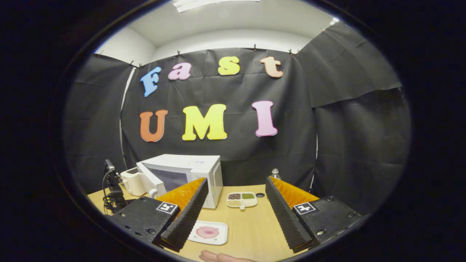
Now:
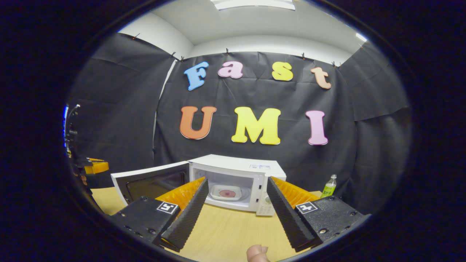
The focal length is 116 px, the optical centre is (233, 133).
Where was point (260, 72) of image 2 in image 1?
[207, 70]
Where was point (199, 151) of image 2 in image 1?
[157, 152]
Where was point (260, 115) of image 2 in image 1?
[206, 112]
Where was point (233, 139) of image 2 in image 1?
[183, 138]
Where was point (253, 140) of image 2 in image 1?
[201, 137]
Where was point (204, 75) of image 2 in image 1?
[156, 80]
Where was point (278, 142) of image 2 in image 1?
[225, 136]
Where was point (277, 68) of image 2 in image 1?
[224, 64]
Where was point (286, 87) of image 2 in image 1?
[232, 81]
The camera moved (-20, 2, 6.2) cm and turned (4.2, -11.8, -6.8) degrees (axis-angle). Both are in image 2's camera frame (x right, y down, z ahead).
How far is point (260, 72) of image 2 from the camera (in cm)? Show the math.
Match in image 1: (207, 70)
Lens distortion: too large to triangulate
Estimated depth ≈ 83.0 cm
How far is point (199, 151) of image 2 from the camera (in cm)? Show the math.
Match in image 1: (157, 152)
Lens distortion: too large to triangulate
Estimated depth ≈ 83.9 cm
